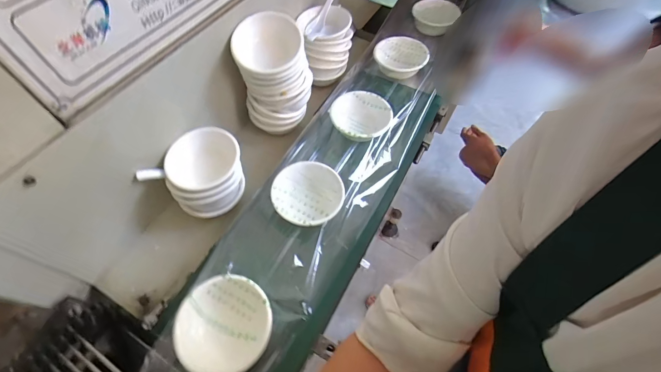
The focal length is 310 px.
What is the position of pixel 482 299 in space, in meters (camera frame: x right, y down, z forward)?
(0.108, 0.081, 0.225)

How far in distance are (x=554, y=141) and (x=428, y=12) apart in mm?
683

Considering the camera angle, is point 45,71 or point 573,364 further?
point 45,71

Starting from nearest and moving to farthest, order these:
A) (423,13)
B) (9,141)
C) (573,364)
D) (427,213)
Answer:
(573,364), (9,141), (423,13), (427,213)

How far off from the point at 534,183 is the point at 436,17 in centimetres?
70.1

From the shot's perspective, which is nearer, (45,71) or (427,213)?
(45,71)

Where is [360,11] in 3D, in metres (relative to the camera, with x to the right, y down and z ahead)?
(0.093, -0.548, 0.984)

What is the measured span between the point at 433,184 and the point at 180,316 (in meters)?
1.330

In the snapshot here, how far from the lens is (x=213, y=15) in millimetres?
477

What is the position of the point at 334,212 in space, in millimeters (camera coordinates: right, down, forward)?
(5, 39, 466)

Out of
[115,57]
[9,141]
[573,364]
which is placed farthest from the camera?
[115,57]

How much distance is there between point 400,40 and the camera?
0.674 m

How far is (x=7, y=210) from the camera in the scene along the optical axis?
0.330 meters

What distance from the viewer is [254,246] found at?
468mm

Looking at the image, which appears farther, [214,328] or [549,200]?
[214,328]

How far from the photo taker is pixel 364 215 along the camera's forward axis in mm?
502

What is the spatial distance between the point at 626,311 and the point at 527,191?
7.0 centimetres

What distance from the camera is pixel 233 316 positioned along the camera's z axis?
380 mm

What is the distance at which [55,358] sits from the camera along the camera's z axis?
392mm

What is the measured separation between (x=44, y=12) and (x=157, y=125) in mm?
207

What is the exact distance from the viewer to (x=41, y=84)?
0.319m

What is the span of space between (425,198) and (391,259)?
34.5cm

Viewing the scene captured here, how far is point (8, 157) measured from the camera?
1.014 ft
